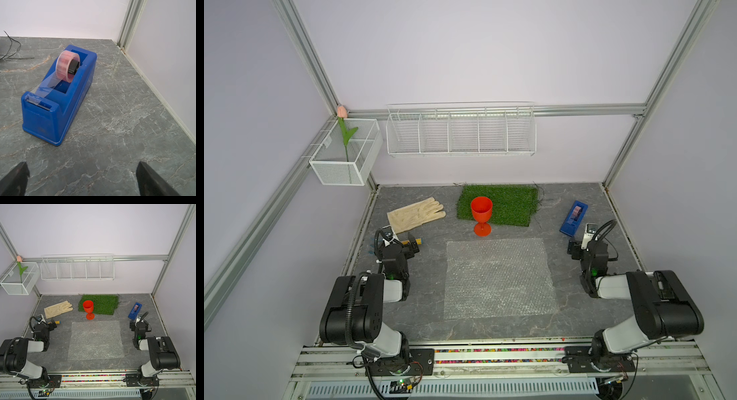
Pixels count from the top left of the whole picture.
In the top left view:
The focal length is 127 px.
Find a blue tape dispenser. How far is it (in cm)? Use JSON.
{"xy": [58, 94], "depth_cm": 17.4}
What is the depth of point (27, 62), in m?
0.306
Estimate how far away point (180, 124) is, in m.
0.241
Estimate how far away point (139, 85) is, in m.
0.303
